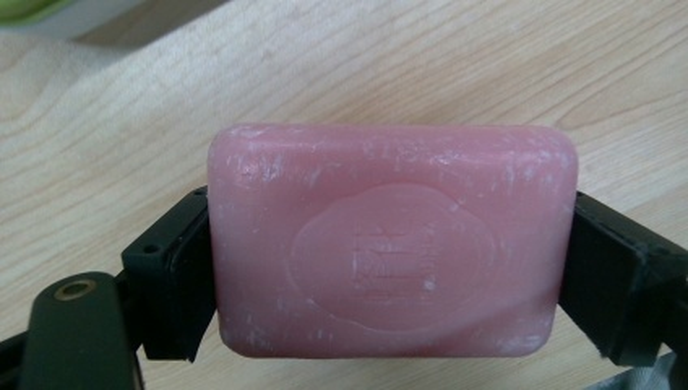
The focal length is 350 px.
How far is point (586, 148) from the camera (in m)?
0.137
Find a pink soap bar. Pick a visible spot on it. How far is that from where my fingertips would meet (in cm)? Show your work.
Where the fingertips would meet: pixel (375, 201), depth ≈ 11.2 cm
Pink soap bar: pixel (390, 228), depth ≈ 6.7 cm
Ahead = object depth − fingertip depth = 6.7 − 11.2 = -4.5 cm
Right of the fingertips ≈ -0.1 cm
Down from the fingertips ≈ 0.4 cm
Distance = √(ahead² + right² + down²) = √((-4.5)² + (-0.1)² + 0.4²) = 4.5 cm
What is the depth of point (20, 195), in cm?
13.2
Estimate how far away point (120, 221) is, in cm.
13.6
